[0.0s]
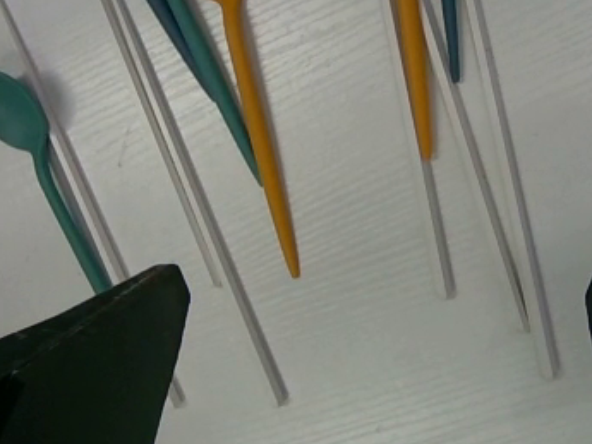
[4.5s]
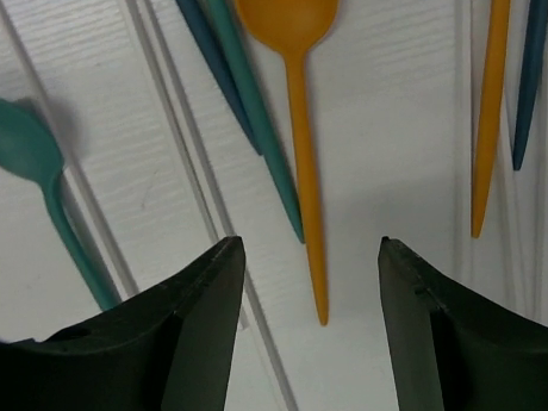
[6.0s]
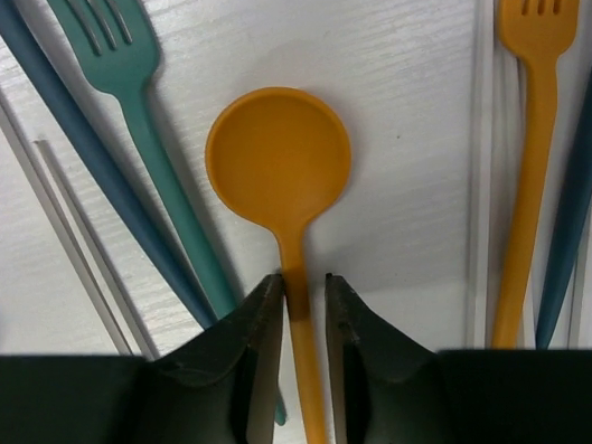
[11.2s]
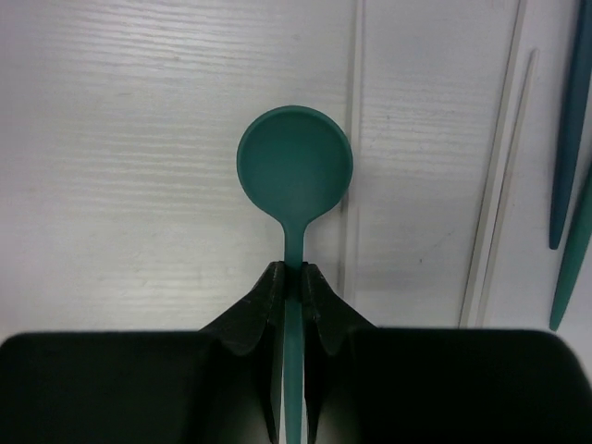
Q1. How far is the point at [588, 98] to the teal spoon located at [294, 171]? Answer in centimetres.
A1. 13.0 centimeters

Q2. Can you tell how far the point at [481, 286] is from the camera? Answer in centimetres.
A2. 17.2 centimeters

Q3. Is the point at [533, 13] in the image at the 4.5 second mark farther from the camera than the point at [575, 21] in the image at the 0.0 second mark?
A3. no

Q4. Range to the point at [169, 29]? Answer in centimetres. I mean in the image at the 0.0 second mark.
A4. 32.3 centimeters

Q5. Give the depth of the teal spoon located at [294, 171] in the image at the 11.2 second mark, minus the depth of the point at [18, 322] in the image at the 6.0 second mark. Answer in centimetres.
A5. -2.3 centimeters

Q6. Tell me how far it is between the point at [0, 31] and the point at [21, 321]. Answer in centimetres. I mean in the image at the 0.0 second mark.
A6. 15.4 centimeters

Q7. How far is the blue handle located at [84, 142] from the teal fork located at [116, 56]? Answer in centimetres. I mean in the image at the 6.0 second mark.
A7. 2.7 centimeters

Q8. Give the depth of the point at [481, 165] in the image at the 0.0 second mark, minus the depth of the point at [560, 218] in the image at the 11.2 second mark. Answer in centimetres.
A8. 12.4 centimeters

